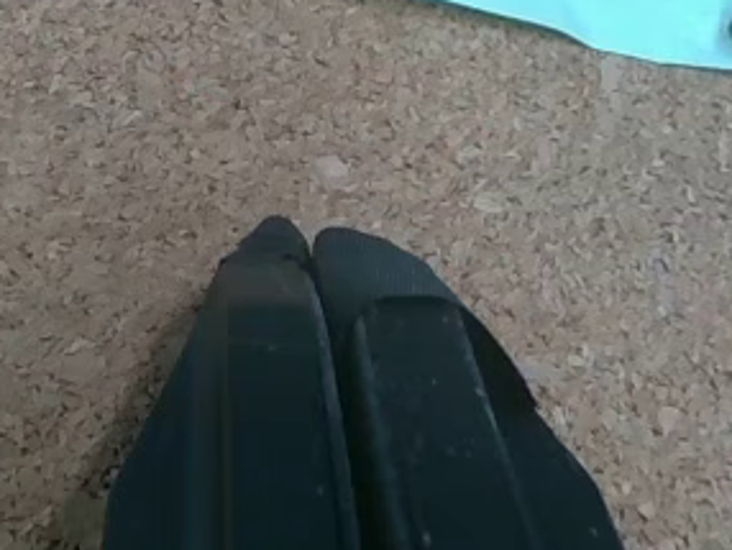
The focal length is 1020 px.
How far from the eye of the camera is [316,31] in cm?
12.8

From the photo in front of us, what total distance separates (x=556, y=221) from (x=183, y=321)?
48 millimetres

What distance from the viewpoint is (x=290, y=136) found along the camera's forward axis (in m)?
0.118

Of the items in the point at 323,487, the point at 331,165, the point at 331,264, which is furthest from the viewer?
the point at 331,165

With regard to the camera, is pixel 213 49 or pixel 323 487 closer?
pixel 323 487

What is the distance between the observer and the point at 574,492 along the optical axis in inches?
2.73

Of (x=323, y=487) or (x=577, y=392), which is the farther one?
(x=577, y=392)

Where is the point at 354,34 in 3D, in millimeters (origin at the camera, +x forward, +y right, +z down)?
(130, -2, -31)

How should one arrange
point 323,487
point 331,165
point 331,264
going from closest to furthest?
point 323,487 → point 331,264 → point 331,165

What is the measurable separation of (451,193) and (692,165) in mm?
36

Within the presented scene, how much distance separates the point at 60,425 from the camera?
9.3 centimetres

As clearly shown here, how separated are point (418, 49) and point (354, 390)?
69 millimetres

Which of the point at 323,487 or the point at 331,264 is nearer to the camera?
the point at 323,487

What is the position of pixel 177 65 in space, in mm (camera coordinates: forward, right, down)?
(118, -23, -25)

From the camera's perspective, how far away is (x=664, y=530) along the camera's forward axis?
0.109 metres

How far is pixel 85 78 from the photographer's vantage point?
113 millimetres

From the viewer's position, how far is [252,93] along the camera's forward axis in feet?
0.392

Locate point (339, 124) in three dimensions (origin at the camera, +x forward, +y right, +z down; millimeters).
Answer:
(122, -3, -18)

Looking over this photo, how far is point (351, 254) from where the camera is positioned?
0.098m

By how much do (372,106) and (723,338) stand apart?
0.049m

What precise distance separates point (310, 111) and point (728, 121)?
60mm

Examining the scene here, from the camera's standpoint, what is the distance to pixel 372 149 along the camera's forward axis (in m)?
0.121
